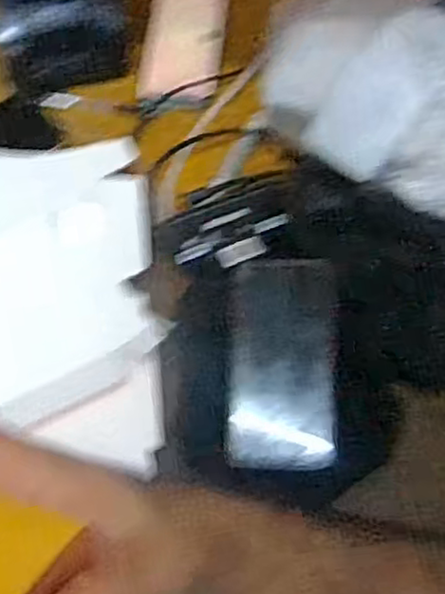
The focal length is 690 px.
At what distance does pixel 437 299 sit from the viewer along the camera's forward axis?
56.2 cm

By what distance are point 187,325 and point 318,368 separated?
0.11 meters

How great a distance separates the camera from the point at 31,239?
59.5 cm

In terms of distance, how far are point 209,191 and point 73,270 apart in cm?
13.7

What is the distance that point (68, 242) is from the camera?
598 mm

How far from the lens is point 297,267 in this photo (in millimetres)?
579

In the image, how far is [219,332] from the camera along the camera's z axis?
0.57 m

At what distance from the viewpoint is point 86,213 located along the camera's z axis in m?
0.61

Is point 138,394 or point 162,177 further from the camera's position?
point 162,177

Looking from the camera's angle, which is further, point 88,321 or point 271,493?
point 88,321

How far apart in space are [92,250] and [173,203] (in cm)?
9.7

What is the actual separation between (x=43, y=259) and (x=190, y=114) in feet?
0.69

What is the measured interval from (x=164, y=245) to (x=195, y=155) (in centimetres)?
12.2

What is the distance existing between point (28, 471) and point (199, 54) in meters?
0.56

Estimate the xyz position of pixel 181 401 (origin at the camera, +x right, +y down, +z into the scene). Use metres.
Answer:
(-0.033, 0.083, 0.551)

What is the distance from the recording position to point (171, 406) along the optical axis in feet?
1.80

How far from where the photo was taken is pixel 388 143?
519mm

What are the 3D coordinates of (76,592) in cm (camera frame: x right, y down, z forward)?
(-4.8, 9.6, 22.2)

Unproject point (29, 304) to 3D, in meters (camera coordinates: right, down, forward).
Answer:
(-0.163, 0.006, 0.573)

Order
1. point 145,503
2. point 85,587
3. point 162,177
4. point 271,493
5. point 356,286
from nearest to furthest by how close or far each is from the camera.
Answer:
point 85,587 < point 145,503 < point 271,493 < point 356,286 < point 162,177

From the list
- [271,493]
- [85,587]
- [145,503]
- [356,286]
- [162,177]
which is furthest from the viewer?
[162,177]

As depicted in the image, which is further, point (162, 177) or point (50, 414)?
point (162, 177)

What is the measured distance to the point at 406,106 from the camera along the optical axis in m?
0.51
